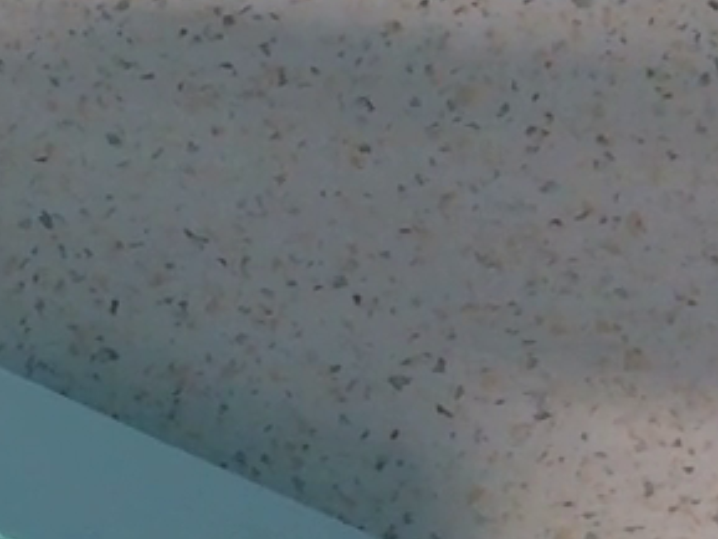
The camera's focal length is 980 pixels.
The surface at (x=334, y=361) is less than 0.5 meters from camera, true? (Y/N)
Y.
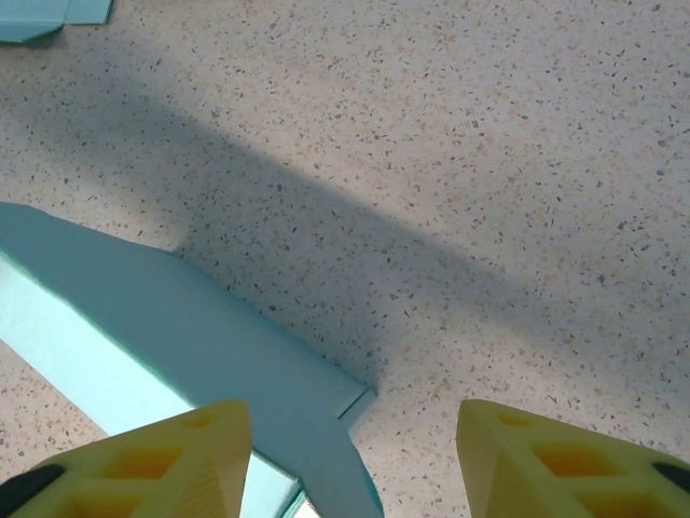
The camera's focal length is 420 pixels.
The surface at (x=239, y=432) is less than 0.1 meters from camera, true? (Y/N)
Y.
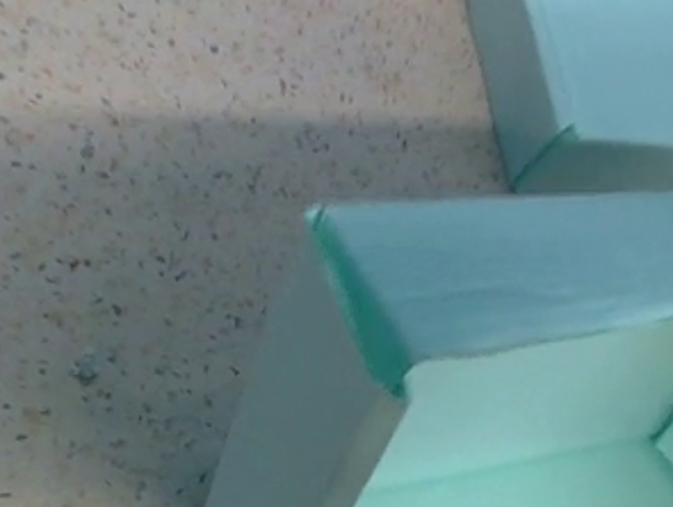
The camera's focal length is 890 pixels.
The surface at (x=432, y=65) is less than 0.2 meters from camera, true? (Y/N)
N.
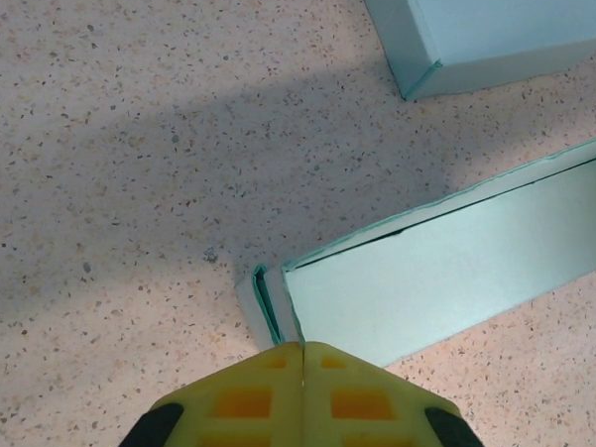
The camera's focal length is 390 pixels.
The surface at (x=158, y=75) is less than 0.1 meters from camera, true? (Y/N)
N.
